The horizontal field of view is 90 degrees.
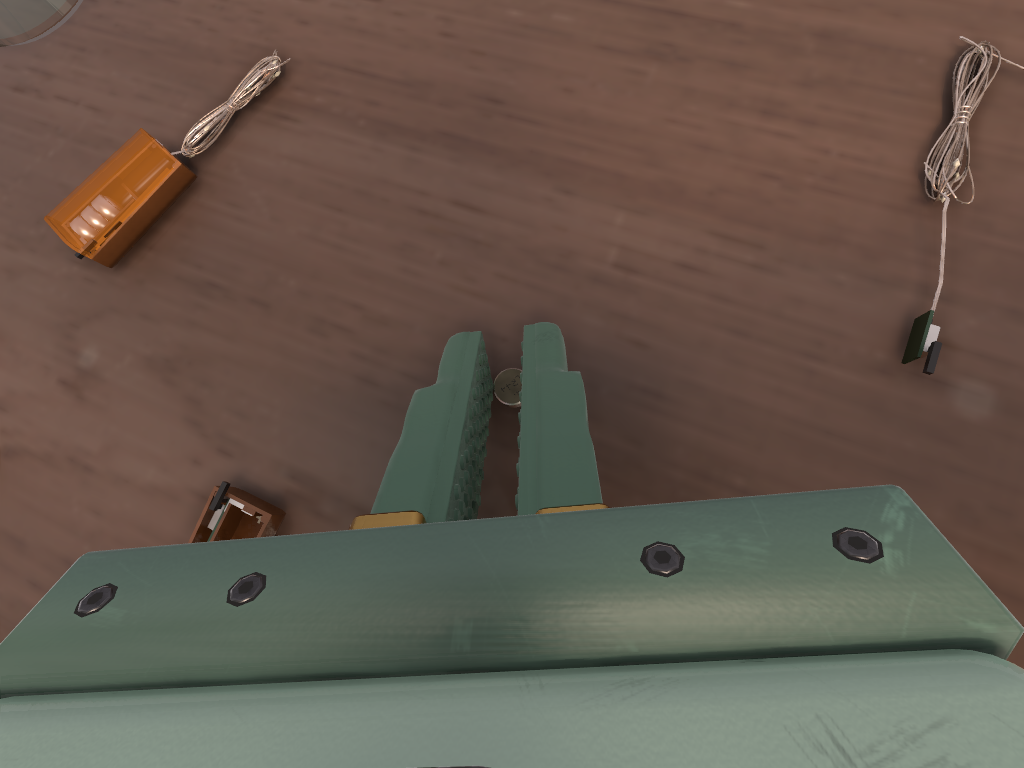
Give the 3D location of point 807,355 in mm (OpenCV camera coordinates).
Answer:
(87, -8, 149)

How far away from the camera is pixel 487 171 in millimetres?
179

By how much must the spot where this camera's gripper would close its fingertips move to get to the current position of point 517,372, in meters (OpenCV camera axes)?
(0.003, 0.005, 0.003)

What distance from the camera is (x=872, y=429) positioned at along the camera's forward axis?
0.14 m

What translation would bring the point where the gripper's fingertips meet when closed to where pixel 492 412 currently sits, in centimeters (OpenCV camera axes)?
(-0.5, 1.7, 0.7)

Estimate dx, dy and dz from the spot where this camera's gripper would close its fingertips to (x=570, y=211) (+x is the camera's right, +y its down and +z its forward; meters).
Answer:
(0.021, -0.050, 0.018)

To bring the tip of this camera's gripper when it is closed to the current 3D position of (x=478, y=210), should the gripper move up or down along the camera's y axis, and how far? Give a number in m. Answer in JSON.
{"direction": "up", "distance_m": 0.052}

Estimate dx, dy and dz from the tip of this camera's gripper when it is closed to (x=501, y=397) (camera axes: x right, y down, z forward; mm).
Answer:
(-2, 12, 2)

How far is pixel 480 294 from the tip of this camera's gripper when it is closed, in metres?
0.03

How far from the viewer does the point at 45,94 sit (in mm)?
220

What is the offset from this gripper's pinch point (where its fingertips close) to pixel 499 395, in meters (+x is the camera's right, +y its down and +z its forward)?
(-0.003, 0.012, 0.002)

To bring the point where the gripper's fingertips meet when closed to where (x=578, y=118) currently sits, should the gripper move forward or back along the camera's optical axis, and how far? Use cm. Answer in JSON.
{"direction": "forward", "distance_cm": 2.6}

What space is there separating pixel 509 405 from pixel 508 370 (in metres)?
0.01

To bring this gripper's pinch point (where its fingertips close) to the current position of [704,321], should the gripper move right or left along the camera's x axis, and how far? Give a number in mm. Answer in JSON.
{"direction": "right", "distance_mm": 60}

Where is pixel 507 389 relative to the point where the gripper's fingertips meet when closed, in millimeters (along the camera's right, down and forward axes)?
(0, 10, 2)

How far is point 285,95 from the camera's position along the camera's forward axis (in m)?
0.20

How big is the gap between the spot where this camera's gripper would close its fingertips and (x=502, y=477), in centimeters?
3.7

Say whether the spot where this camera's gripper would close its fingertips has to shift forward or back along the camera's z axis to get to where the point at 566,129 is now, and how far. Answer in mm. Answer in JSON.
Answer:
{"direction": "forward", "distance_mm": 26}
